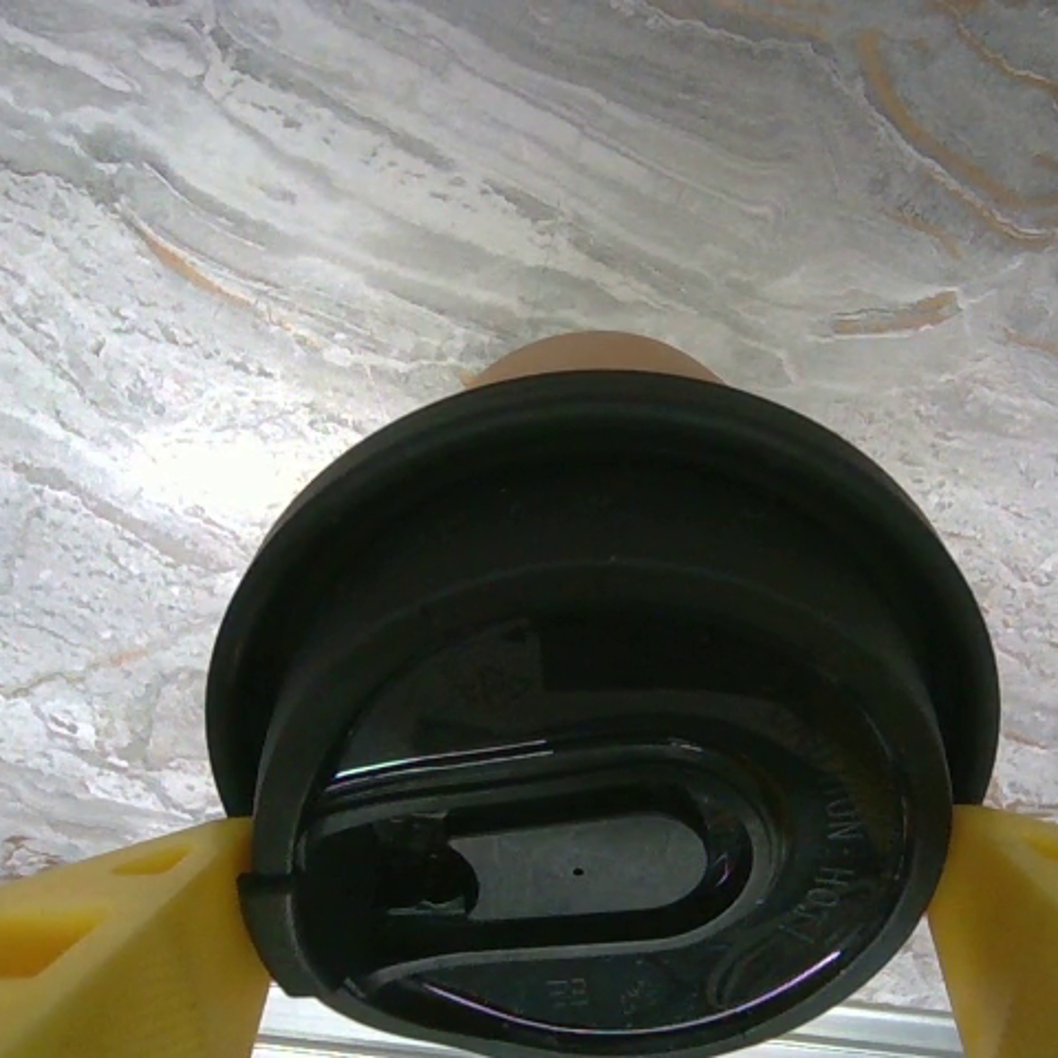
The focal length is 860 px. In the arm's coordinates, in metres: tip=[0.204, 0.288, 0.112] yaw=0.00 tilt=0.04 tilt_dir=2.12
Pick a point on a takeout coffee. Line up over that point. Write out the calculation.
Takeout coffee: at (605, 706)
Spot straight below the gripper: (605, 855)
Offset right in the image ≈ 0.000 m
Offset up in the image ≈ 0.025 m
Image right, in the arm's axes = (cos(yaw), sin(yaw)) = (cos(0.00), sin(0.00)) = (1.000, 0.000)
Image up, in the arm's axes = (-sin(yaw), cos(yaw)) = (0.000, 1.000)
Move = offset right × image right + offset up × image up = 0.000 × (1.000, 0.000) + 0.025 × (0.000, 1.000) = (0.000, 0.025) m
New position = tip + move = (0.204, 0.288) + (0.000, 0.025) = (0.204, 0.313) m
Length of the move = √(0.000² + 0.025²) = 0.025 m
Lined up before the move (within 0.02 m)? 0.025 ≥ 0.02, so no
